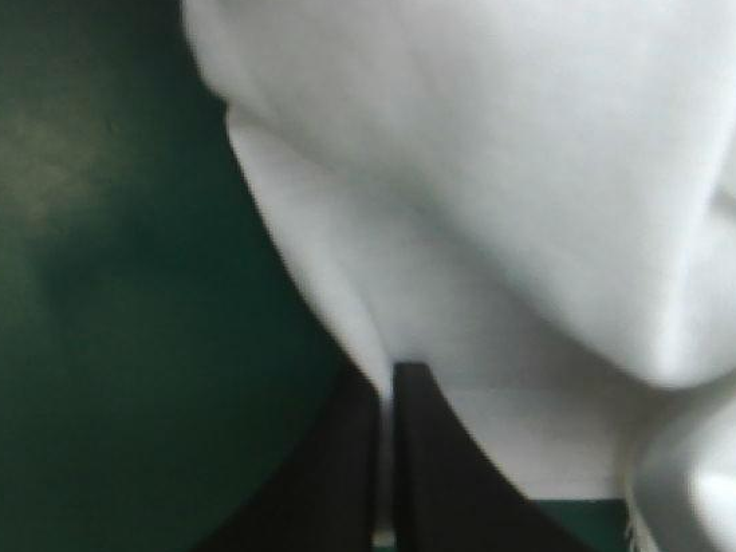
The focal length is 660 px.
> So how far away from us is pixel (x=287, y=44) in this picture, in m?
0.092 m.
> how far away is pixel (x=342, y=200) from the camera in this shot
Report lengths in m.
0.106 m.
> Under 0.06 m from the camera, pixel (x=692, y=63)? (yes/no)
No.
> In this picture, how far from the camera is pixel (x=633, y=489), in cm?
12.9 cm.
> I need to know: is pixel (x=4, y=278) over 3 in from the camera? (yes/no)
Yes.
